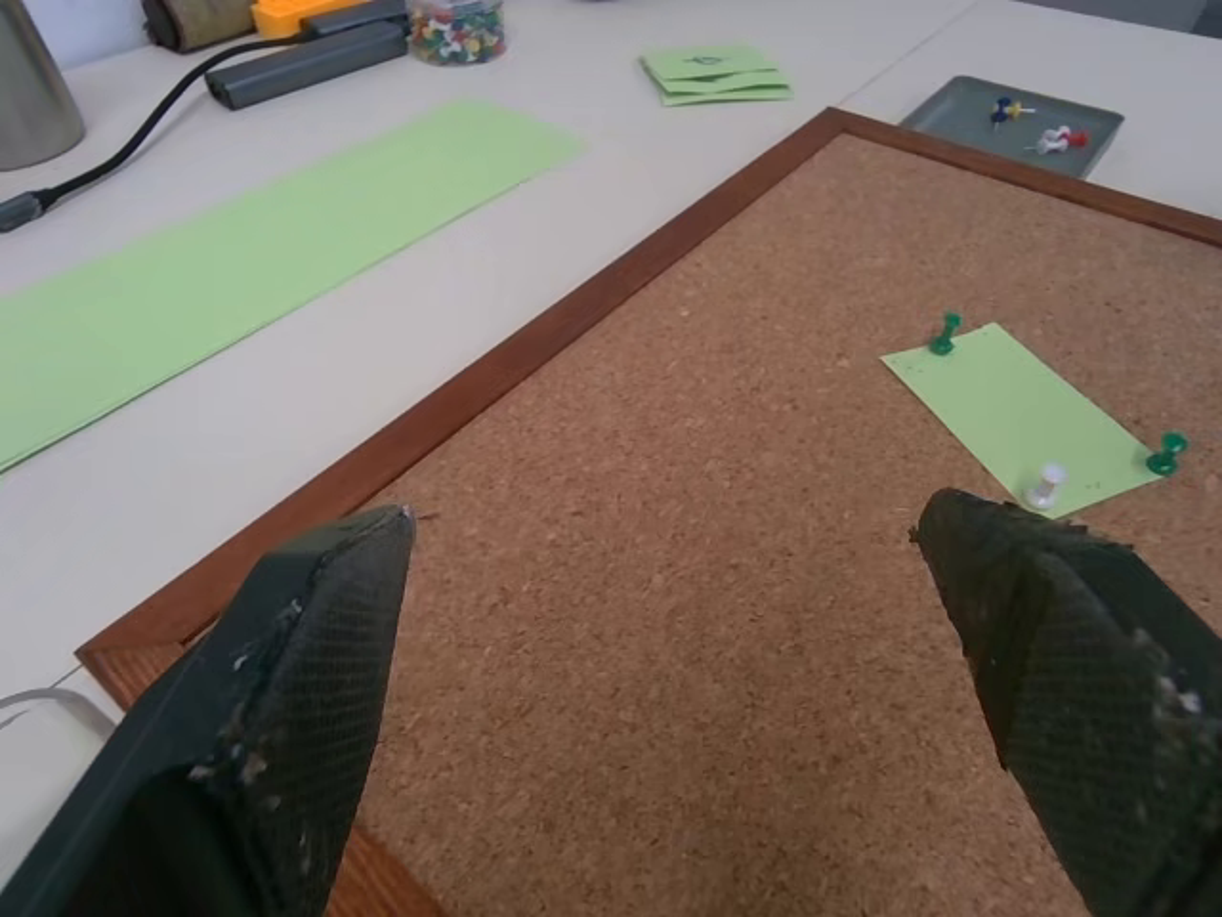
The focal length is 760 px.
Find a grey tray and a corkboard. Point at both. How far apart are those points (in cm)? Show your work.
Grey tray: pixel (957, 113), depth ≈ 39.8 cm
Corkboard: pixel (680, 686), depth ≈ 17.7 cm
Gap in the image plane ≈ 29.1 cm
Depth gap = 39.8 - 17.7 = 22.1 cm
Distance = sqrt(gap in the image plane^2 + depth gap^2) = sqrt(29.1^2 + 22.1^2) = 36.5 cm
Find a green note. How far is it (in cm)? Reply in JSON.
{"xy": [100, 333], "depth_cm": 28.5}
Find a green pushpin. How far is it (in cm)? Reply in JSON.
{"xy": [1159, 463], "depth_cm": 21.9}
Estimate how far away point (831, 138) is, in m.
0.37
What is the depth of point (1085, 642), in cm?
6.6
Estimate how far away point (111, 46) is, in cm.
47.3
